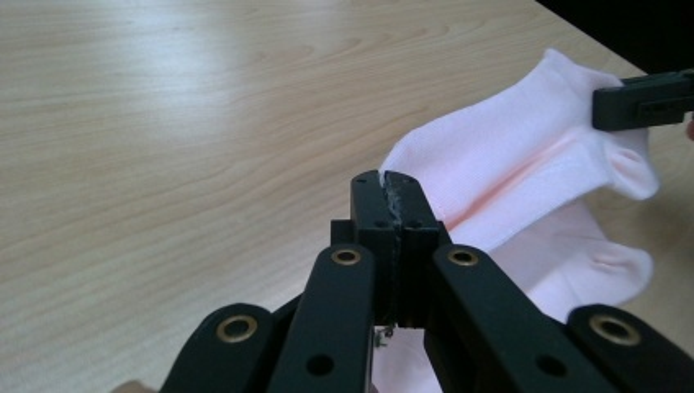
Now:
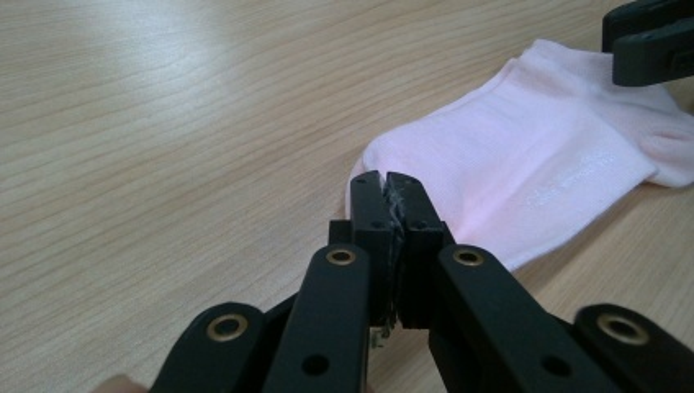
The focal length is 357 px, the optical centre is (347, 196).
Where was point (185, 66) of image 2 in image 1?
[230, 178]
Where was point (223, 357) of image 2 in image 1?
on the gripper
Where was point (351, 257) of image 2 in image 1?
on the gripper
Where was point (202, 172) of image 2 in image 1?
[242, 286]
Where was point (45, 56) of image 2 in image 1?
[115, 163]
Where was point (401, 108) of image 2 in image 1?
hidden
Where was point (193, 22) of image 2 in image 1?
[238, 132]
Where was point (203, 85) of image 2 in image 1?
[245, 199]
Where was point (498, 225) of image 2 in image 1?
hidden
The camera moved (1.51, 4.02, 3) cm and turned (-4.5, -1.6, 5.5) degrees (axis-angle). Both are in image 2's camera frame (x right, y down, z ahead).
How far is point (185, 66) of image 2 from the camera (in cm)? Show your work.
Match in image 1: (230, 178)
Lens distortion: small
Corrected for the turn = (230, 178) rotated by (4.5, 1.6, -5.5) degrees = (238, 161)
Shift in y = 161 - 66 = 95 px
Pixels from centre = 161 - 196 = -35 px
Depth = (focal length * move down - pixels from centre * move ahead) / shift = (357 * 4.02 - (-35) * 3) / 95 = (1435.14 - (-105)) / 95 = 1540.14 / 95 = 16.2 cm
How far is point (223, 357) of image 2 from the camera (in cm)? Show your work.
Match in image 1: it moves with the camera, so can't triangulate
Depth ~ 5.3 cm
